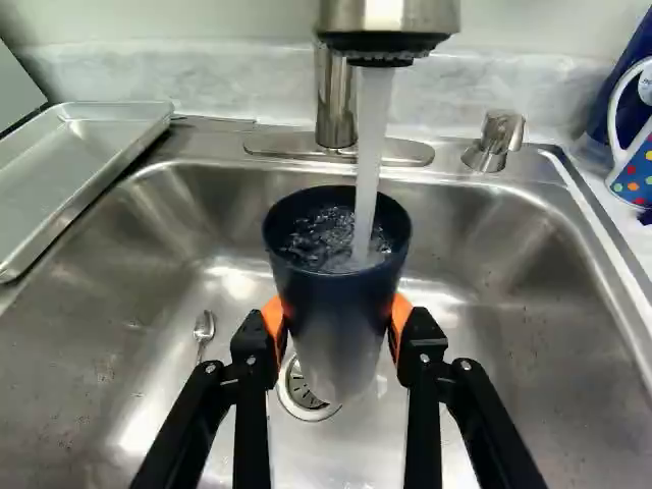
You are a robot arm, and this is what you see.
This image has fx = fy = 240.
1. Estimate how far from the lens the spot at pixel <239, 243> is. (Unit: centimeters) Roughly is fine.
Depth: 43 cm.
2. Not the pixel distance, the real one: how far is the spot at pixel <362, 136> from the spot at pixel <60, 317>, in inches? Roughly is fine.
Around 14 in.
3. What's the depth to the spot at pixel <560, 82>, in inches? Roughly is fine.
It's about 12 in away.
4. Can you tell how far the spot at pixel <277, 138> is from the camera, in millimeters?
I'd estimate 348 mm.
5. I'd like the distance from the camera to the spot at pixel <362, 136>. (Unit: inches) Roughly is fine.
The camera is 4 in from the spot at pixel <362, 136>.
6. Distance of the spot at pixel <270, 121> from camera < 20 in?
Yes
